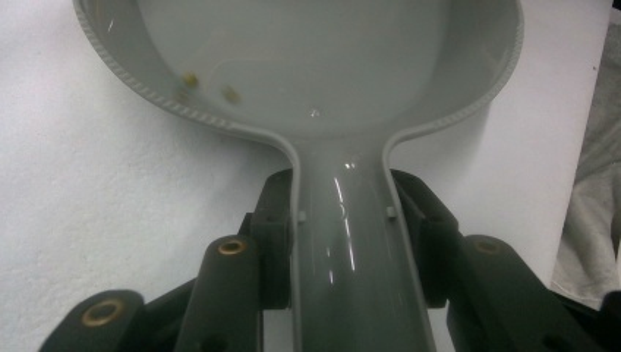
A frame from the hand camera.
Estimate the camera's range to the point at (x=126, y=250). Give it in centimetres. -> 10.7 centimetres
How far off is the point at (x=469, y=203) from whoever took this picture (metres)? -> 0.129 metres
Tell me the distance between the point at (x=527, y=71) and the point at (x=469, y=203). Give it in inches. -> 3.6 inches
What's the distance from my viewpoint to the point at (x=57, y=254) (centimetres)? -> 10.4 centimetres
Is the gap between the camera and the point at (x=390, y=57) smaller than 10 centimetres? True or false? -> false
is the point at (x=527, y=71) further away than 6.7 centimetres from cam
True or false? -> true
